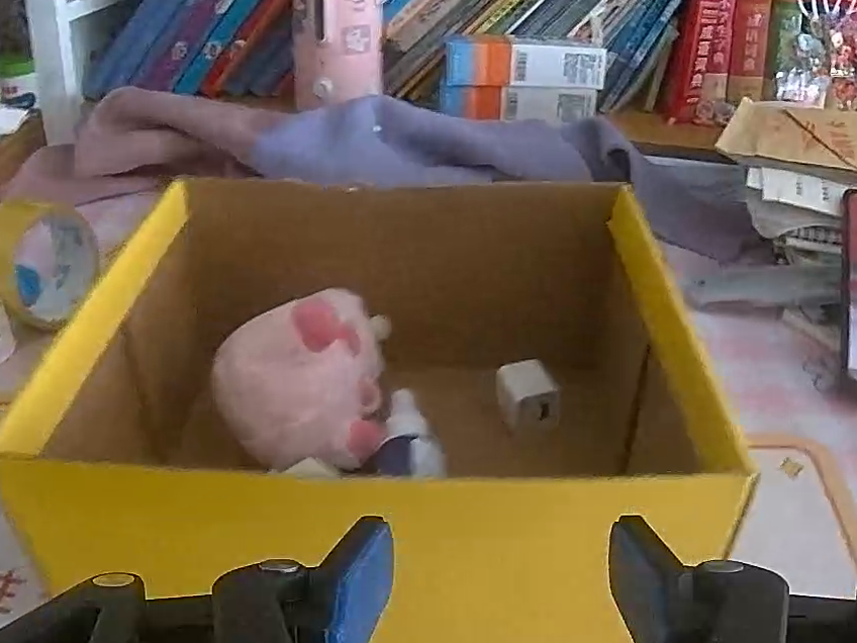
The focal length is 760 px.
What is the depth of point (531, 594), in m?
0.24
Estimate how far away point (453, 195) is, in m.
0.38
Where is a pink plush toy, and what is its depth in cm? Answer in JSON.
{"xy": [305, 389], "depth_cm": 32.7}
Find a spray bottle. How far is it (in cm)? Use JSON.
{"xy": [411, 445], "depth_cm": 33.6}
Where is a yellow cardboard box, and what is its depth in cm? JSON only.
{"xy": [471, 582], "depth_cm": 23.1}
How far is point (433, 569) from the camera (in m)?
0.23
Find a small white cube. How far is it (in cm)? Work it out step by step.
Location: (528, 394)
Edge pixels: (522, 361), (534, 428)
Size in pixels = sqrt((534 - 522)^2 + (428 - 361)^2) = 68 px
True size ≈ 3.6 cm
Distance from the camera = focal length * true size / size in pixels = 760 * 3.6 / 68 = 40.2 cm
